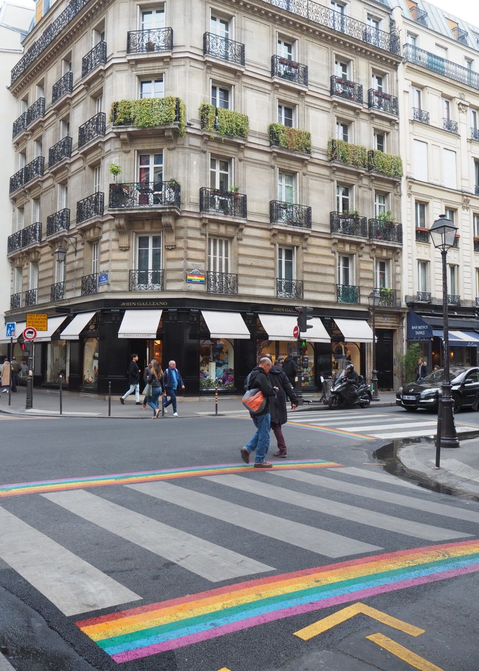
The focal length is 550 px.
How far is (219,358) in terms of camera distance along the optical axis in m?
22.8

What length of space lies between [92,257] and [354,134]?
46.8ft

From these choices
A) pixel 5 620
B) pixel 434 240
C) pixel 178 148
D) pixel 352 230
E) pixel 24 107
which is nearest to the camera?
pixel 5 620

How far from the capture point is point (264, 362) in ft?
28.2

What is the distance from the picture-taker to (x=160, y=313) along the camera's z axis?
2152 centimetres

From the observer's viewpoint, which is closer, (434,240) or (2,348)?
(434,240)

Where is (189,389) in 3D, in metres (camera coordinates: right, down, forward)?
(-1.97, 2.12, 21.58)

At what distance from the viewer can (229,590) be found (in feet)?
12.3

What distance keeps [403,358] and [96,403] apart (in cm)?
1551

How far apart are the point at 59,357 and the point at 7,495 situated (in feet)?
71.2

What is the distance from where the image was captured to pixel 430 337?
90.2ft

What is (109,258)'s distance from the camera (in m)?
22.2

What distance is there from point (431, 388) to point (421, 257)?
1431cm

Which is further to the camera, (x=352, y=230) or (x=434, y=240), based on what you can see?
(x=352, y=230)

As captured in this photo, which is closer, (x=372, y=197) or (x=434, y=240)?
(x=434, y=240)

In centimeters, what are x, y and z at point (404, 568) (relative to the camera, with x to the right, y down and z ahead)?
(127, 180, 425)

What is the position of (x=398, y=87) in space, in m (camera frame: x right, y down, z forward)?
(8.50, -13.26, 29.38)

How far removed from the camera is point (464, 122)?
1278 inches

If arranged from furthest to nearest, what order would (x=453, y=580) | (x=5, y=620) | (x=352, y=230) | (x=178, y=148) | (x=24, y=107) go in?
(x=24, y=107) > (x=352, y=230) > (x=178, y=148) > (x=453, y=580) > (x=5, y=620)

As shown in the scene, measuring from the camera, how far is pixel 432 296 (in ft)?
98.2

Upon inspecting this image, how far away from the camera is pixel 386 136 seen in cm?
2906

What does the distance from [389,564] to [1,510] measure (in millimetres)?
3888

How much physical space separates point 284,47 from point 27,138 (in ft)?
50.1
